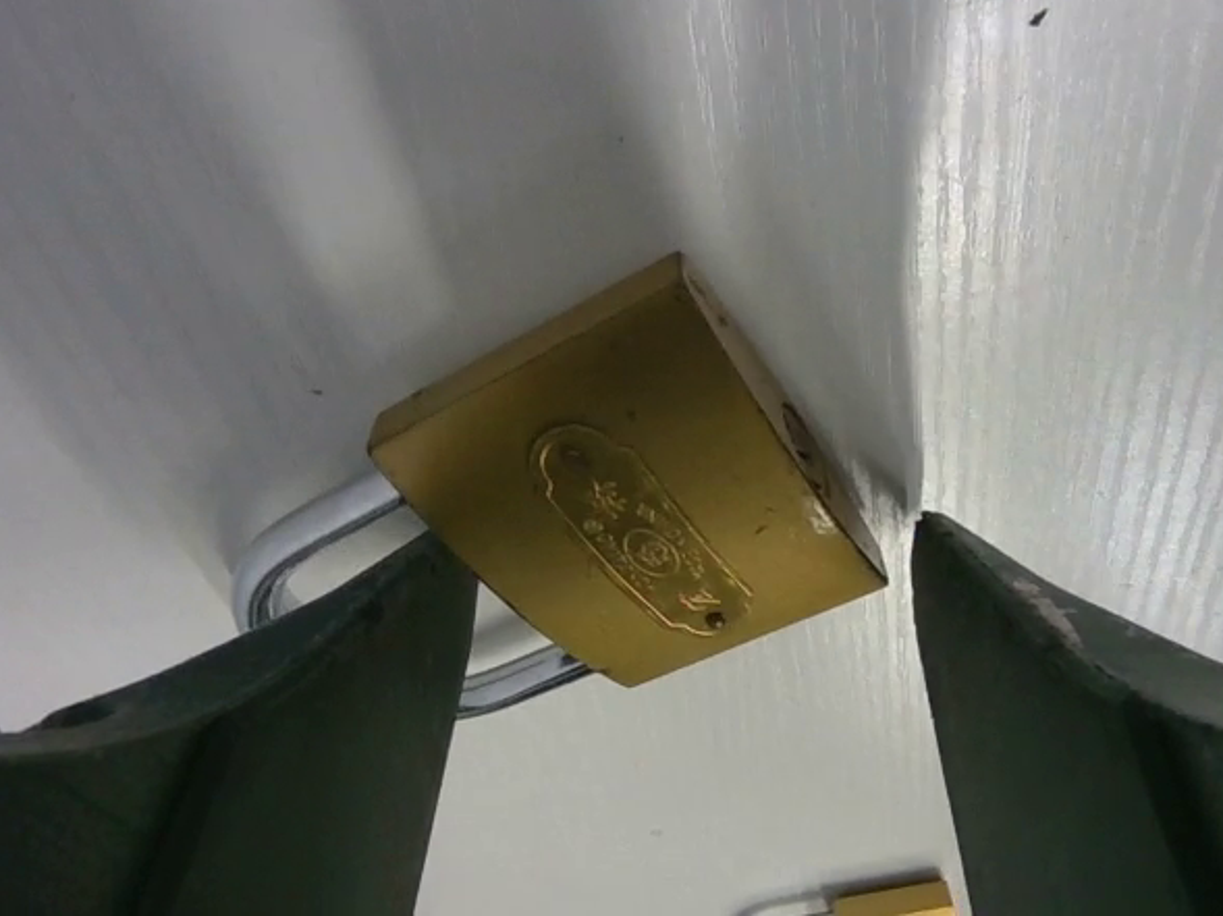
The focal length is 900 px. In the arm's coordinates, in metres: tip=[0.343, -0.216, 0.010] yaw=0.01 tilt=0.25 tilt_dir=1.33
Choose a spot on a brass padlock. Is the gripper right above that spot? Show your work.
Brass padlock: at (607, 464)
Going straight down, the gripper lands at: (692, 532)
Gap right in the image: about -0.012 m
Gap up in the image: about 0.027 m
Image right, in the arm's axes = (cos(yaw), sin(yaw)) = (cos(0.01), sin(0.01)) = (1.000, 0.010)
Image up, in the arm's axes = (-sin(yaw), cos(yaw)) = (-0.010, 1.000)
Move = gap right * image right + gap up * image up = -0.012 * (1.000, 0.010) + 0.027 * (-0.010, 1.000) = (-0.012, 0.027) m
Goal = tip + move = (0.343, -0.216) + (-0.012, 0.027) = (0.331, -0.189) m
Length of the move = sqrt((-0.012)^2 + 0.027^2) = 0.030 m
Lined up (within 0.02 m)? 0.030 >= 0.02, so no
